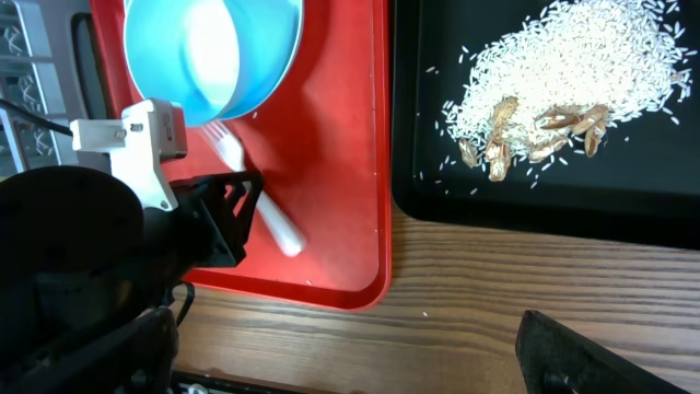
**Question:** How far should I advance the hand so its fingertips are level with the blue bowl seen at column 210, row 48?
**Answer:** About 28.4 cm

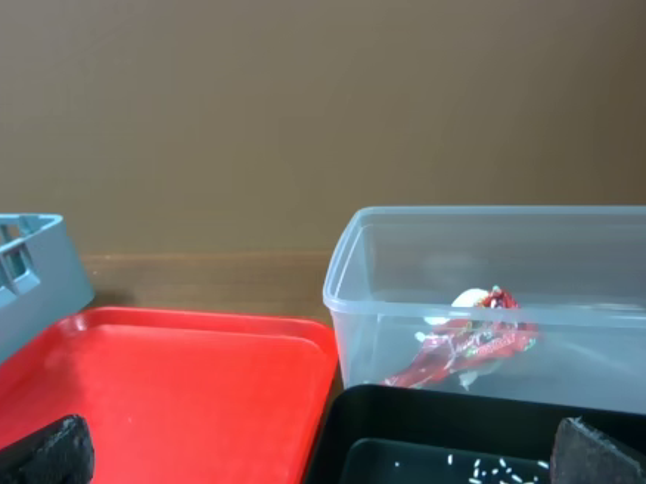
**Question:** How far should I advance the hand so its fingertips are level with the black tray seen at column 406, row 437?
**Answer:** About 17.8 cm

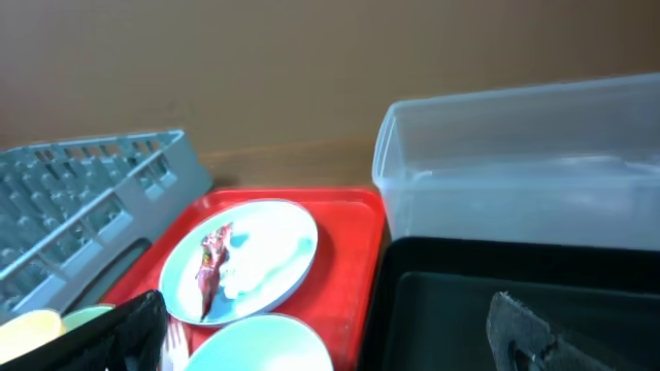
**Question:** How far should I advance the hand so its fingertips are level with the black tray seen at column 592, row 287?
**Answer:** About 14.6 cm

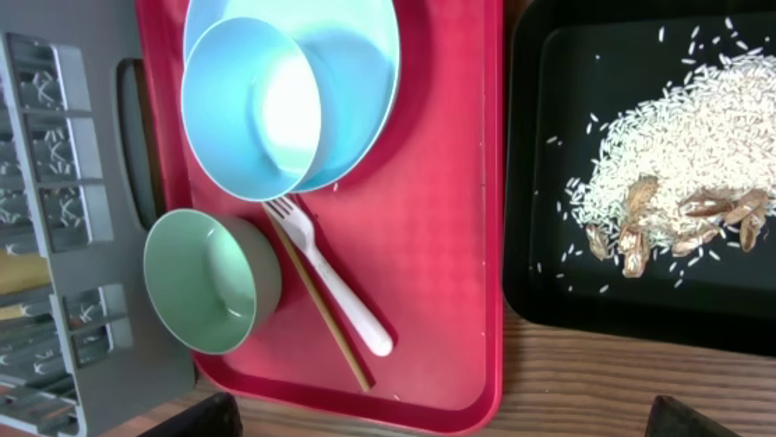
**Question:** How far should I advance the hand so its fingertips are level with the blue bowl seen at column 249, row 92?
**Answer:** About 29.9 cm

